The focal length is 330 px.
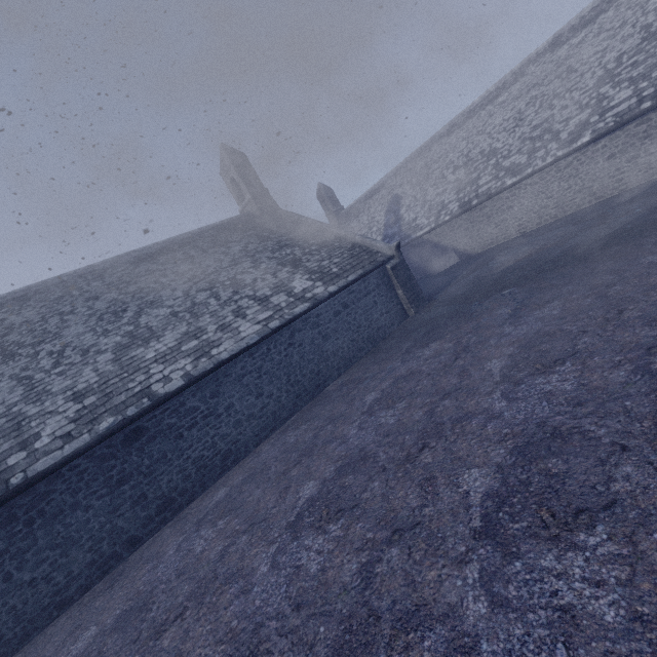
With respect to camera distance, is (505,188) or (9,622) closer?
(9,622)

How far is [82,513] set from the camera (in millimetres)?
7711

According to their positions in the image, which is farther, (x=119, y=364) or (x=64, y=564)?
(x=119, y=364)

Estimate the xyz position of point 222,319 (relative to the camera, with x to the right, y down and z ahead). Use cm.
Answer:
(-373, -31, 1155)

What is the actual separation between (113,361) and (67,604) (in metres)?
5.79

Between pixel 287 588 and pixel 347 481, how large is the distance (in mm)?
1929

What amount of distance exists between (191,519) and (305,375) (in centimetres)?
539

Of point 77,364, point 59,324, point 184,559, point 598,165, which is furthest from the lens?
point 598,165

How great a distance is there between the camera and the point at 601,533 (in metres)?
3.11

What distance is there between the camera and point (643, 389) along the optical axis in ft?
14.4

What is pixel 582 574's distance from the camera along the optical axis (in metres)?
2.90

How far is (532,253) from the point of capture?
14.1 metres

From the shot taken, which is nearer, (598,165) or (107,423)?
(107,423)

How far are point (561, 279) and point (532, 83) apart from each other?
57.4 ft

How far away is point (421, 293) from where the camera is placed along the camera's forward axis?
15711 mm

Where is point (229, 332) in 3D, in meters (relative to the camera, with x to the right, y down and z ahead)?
(-3.34, 0.12, 11.06)

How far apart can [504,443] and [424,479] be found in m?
1.29

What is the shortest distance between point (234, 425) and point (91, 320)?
641cm

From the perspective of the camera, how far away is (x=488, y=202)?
19.8 m

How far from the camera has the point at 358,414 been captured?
848 centimetres

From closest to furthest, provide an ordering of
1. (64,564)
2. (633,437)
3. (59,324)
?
(633,437) → (64,564) → (59,324)

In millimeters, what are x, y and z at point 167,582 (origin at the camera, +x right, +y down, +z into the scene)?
(-3009, 4758, 6152)

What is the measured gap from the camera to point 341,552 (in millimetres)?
4578
